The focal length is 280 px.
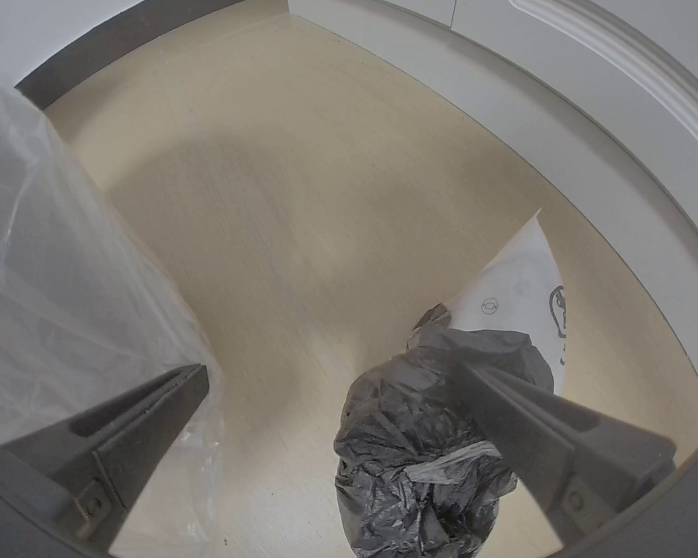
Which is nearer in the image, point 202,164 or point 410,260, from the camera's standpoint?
point 410,260

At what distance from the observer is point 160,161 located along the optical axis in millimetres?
249

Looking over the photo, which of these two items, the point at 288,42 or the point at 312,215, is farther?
the point at 288,42

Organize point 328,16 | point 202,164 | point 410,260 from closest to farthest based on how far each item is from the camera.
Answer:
point 410,260 < point 202,164 < point 328,16

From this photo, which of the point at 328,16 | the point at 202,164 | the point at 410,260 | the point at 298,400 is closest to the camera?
the point at 298,400

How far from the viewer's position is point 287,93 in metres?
0.281

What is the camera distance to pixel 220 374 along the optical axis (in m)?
0.184

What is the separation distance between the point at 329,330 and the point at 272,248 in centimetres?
8.0

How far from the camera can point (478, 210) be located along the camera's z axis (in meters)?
0.225

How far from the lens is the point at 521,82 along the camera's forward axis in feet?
0.597

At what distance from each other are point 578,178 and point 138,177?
0.453 meters

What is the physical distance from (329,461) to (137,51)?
0.781 meters

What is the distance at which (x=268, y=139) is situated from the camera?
25.5 centimetres

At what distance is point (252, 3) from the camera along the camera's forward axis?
414 millimetres

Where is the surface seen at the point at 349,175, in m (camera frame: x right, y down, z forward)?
(0.001, -0.093, 0.238)

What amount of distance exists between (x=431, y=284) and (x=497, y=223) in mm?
85

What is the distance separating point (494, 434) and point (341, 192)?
8.05 inches

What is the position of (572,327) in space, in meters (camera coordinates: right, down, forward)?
(0.180, 0.045, 0.190)

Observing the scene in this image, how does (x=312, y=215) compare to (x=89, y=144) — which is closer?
(x=312, y=215)

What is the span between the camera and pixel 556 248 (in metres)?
0.213

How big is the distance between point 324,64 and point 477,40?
0.214 metres

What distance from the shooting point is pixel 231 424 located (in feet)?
0.568

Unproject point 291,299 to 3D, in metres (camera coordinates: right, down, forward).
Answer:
(-0.042, 0.016, 0.203)
